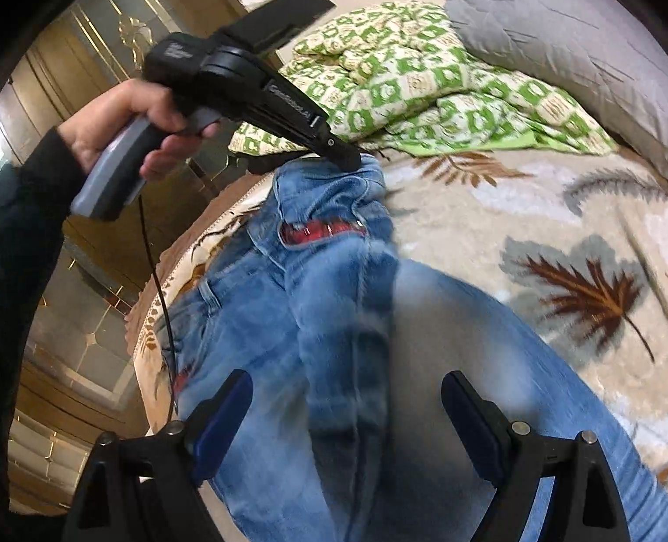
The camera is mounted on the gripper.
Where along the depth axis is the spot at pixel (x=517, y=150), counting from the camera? Approx. 10 inches
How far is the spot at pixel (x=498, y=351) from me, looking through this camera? Approx. 4 inches
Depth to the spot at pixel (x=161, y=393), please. Approx. 10 inches
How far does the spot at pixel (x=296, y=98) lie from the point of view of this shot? Approx. 5 inches
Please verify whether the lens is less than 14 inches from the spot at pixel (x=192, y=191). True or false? False
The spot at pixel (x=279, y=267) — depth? Approx. 10 inches
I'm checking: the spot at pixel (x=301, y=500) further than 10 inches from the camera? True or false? False
